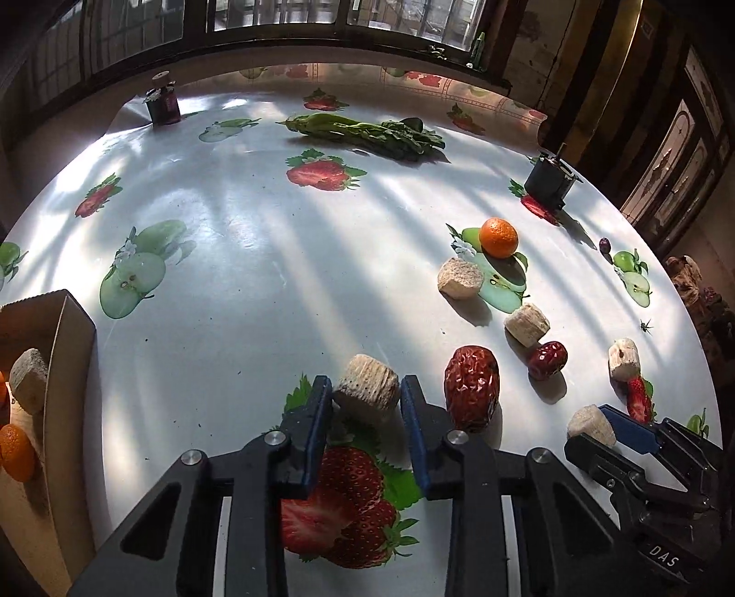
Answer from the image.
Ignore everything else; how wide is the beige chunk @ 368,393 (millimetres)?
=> roughly 26 mm
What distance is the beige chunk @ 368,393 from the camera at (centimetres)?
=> roughly 11 cm
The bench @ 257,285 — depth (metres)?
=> roughly 0.16 m
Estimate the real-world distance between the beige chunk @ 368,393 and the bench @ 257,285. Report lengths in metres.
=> roughly 0.09 m
